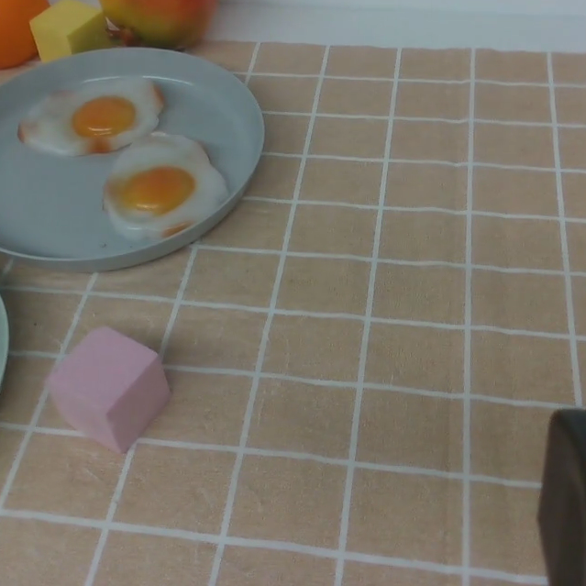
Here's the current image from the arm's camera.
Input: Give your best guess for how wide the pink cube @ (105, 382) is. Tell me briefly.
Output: A gripper closing on the pink cube @ (105, 382) needs an opening of about 4.6 cm.
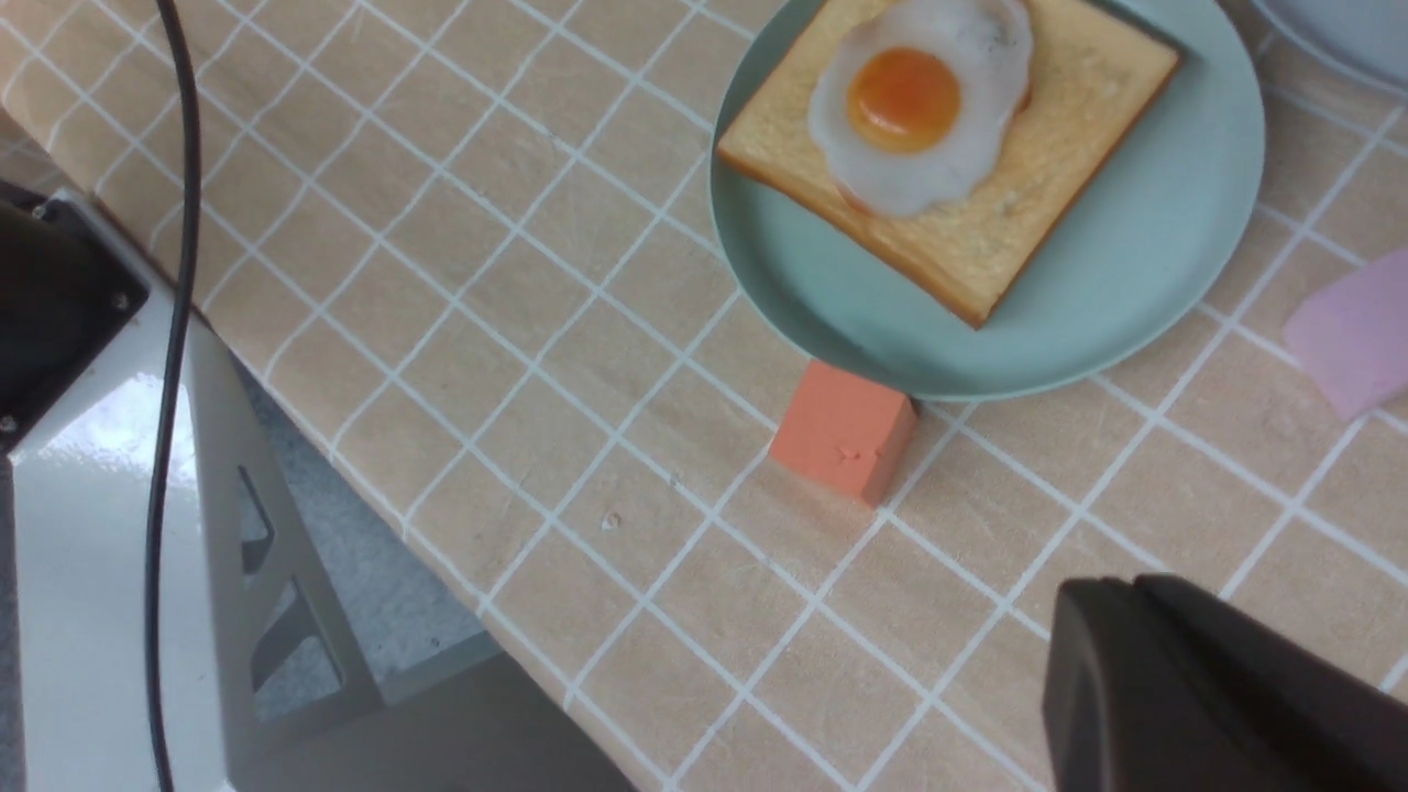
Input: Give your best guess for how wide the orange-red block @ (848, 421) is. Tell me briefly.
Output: A gripper closing on the orange-red block @ (848, 421) needs an opening of about 4.0 cm.
